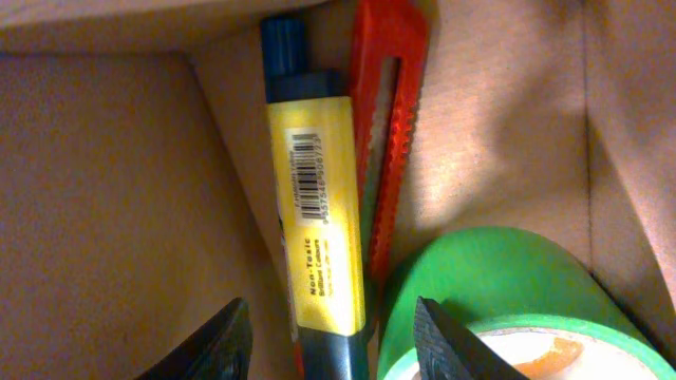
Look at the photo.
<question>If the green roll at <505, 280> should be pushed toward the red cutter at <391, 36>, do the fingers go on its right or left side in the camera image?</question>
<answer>right</answer>
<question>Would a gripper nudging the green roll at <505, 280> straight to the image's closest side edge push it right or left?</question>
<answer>right</answer>
